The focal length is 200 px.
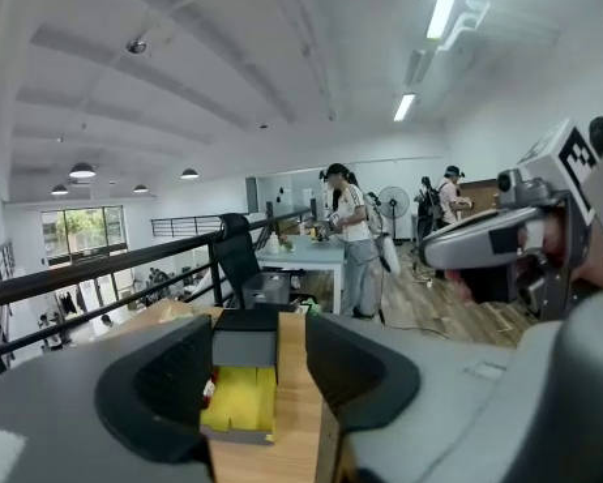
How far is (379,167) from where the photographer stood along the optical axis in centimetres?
520.4

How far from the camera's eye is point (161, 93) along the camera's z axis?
2.615 metres

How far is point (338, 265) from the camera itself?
1487 mm

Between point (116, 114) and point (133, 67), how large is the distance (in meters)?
1.587

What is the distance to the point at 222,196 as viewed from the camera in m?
6.176

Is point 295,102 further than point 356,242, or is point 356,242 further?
point 295,102

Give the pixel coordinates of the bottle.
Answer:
(208, 389)

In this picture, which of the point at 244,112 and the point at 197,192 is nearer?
the point at 244,112

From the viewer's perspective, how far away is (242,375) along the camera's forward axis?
45.2cm

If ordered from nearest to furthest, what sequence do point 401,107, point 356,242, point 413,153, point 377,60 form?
1. point 356,242
2. point 377,60
3. point 401,107
4. point 413,153

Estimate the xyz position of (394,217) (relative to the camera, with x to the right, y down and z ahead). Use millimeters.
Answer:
(2472, -598, 5092)

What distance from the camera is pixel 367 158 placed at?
17.087 ft

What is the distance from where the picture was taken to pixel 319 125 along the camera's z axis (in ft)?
17.295

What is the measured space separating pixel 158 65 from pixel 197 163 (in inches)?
173.23

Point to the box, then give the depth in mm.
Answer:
(236, 402), 376 mm

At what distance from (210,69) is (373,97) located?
11.783 feet

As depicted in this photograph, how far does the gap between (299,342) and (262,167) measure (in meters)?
6.001

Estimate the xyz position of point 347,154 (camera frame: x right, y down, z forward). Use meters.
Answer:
(1.377, -2.426, 5.313)

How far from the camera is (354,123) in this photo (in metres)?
5.050
